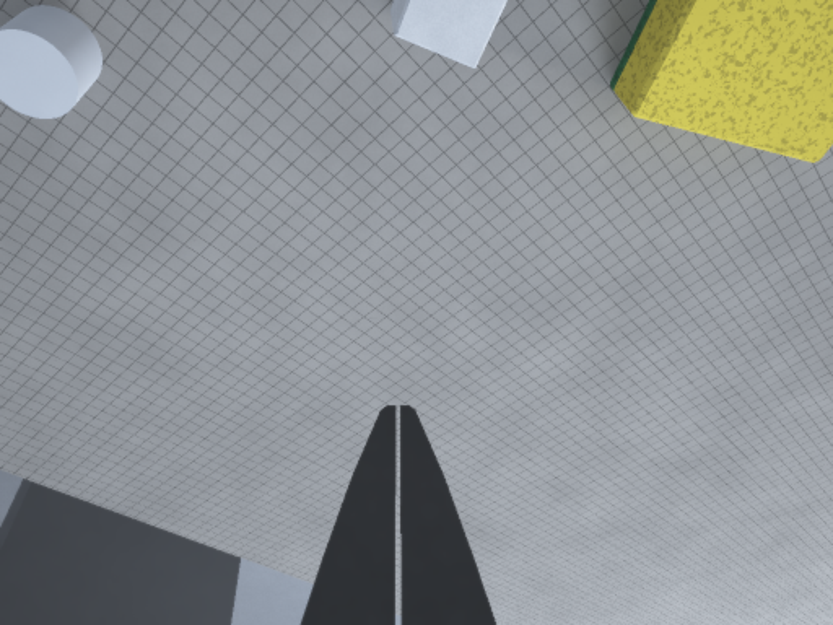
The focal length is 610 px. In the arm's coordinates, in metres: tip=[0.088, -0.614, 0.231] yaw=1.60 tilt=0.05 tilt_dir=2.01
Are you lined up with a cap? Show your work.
Cap: pixel (46, 61)
Where the gripper would land: (377, 83)
Error right in the image ≈ -0.127 m
Error up in the image ≈ 0.022 m
Image right, in the arm's axes = (cos(yaw), sin(yaw)) = (cos(1.60), sin(1.60)) = (-0.029, 1.000)
Image up, in the arm's axes = (-sin(yaw), cos(yaw)) = (-1.000, -0.029)
Move = error right * image right + error up * image up = -0.127 * (-0.029, 1.000) + 0.022 * (-1.000, -0.029) = (-0.018, -0.128) m
New position = tip + move = (0.088, -0.614) + (-0.018, -0.128) = (0.070, -0.742) m
Distance to move = sqrt((-0.018)^2 + (-0.128)^2) = 0.129 m
Lined up (within 0.02 m)? 0.129 >= 0.02, so no
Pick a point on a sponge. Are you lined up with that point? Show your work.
Sponge: pixel (736, 72)
Where the gripper would land: (377, 83)
Error right in the image ≈ 0.150 m
Error up in the image ≈ 0.016 m
Image right, in the arm's axes = (cos(yaw), sin(yaw)) = (cos(1.60), sin(1.60)) = (-0.029, 1.000)
Image up, in the arm's axes = (-sin(yaw), cos(yaw)) = (-1.000, -0.029)
Move = error right * image right + error up * image up = 0.150 * (-0.029, 1.000) + 0.016 * (-1.000, -0.029) = (-0.020, 0.150) m
New position = tip + move = (0.088, -0.614) + (-0.020, 0.150) = (0.068, -0.464) m
Distance to move = sqrt((-0.020)^2 + 0.150^2) = 0.151 m
Lined up (within 0.02 m)? 0.151 >= 0.02, so no
